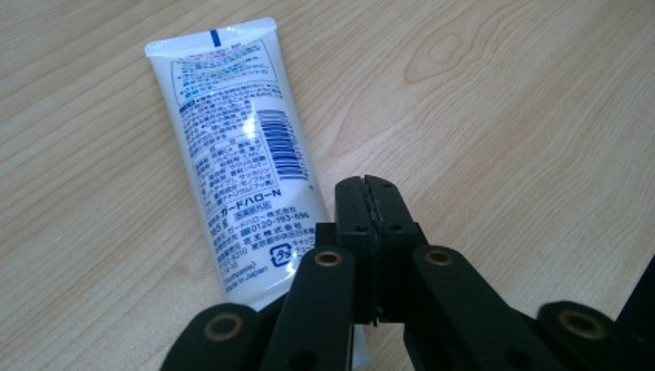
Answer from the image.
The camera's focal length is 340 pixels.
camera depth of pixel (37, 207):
13.3 centimeters
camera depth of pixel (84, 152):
14.3 centimeters
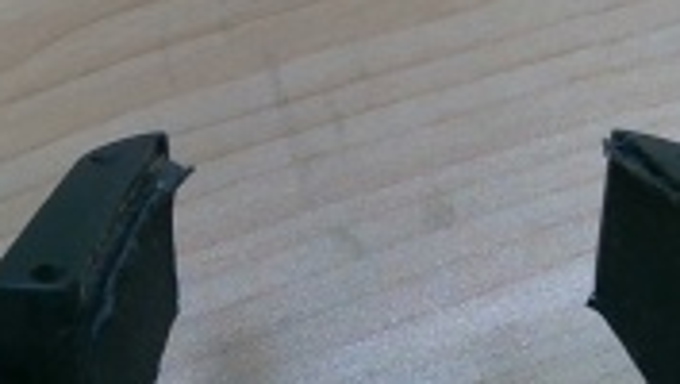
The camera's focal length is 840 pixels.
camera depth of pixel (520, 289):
14.0 centimeters
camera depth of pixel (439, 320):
13.8 centimeters
